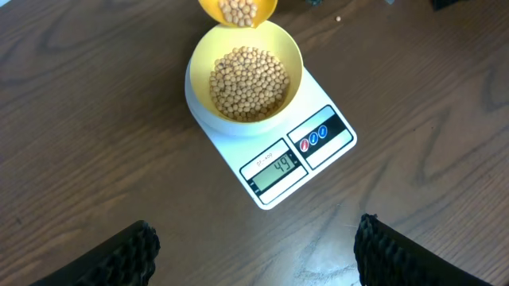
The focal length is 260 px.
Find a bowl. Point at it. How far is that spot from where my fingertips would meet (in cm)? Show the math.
Where the fingertips would meet: pixel (253, 234), depth: about 9.5 cm
Bowl: pixel (267, 38), depth: about 29.6 cm
Forward = object depth - fingertip depth = 29.6 - 9.5 = 20.1 cm
Right of the fingertips: about 1.4 cm
Down from the fingertips: about -15.4 cm
Total distance = sqrt(forward^2 + right^2 + down^2) = sqrt(20.1^2 + 1.4^2 + (-15.4)^2) = 25.4 cm
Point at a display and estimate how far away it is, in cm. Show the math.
Position in the image: (278, 169)
Edge pixels: (257, 185), (291, 159)
Apparent size = sqrt((291 - 257)^2 + (185 - 159)^2) = 43 px
Physical size: about 5.1 cm
Distance = focal length * physical size / apparent size = 260 * 5.1 / 43 = 30.8 cm
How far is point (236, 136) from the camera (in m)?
0.321
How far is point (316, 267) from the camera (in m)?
0.314
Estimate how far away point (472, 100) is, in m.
0.344
